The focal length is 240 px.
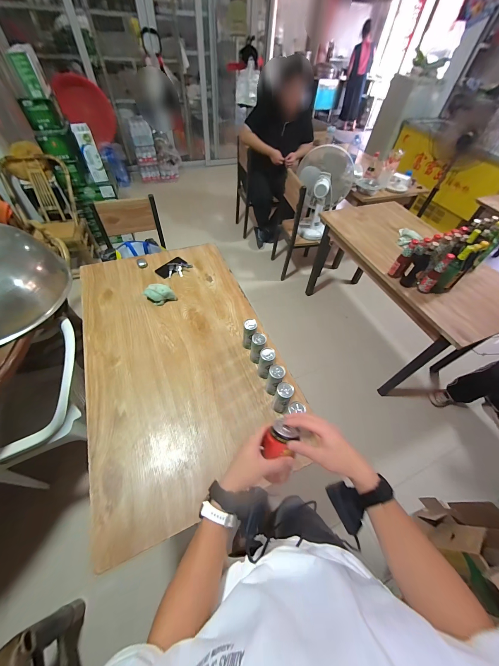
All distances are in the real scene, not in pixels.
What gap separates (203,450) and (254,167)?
229.1cm

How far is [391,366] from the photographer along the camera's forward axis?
181.3 centimetres

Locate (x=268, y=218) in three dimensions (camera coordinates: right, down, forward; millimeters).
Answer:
(200, -1190, 2497)

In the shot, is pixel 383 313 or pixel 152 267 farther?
pixel 383 313

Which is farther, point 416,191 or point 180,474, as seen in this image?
point 416,191

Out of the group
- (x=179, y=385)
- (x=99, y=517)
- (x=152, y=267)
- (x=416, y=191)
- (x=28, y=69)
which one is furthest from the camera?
(x=416, y=191)

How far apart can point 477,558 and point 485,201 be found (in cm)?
237.1

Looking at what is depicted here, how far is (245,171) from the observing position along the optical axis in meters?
2.214

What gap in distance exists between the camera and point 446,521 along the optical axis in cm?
99.4

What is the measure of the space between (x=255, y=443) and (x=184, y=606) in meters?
0.232

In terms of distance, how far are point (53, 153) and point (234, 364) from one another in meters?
2.041

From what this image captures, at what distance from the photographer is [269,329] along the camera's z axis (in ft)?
7.518

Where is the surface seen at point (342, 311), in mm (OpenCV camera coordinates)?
(802, -183, 2065)

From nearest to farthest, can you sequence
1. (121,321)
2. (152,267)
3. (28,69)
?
(121,321) < (152,267) < (28,69)

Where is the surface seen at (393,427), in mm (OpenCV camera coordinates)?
(1070, 704, 1787)

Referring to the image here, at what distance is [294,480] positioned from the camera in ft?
4.077

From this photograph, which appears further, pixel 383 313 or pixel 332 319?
pixel 332 319

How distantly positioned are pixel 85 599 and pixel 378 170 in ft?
10.416

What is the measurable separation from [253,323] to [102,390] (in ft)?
1.873

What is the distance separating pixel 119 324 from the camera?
0.992 m

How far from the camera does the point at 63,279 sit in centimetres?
101.6

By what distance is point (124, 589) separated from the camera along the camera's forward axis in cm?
110.7

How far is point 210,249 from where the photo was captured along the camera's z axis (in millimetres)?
1318
